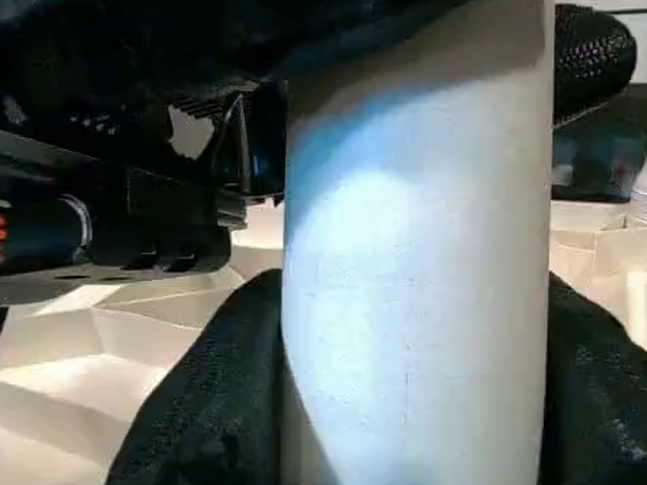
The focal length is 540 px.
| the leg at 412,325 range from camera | 70 millimetres |
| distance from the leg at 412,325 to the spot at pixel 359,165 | 22 millimetres |
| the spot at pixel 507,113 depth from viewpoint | 70 millimetres |
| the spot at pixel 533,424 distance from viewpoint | 75 millimetres |
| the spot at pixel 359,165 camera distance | 72 millimetres |
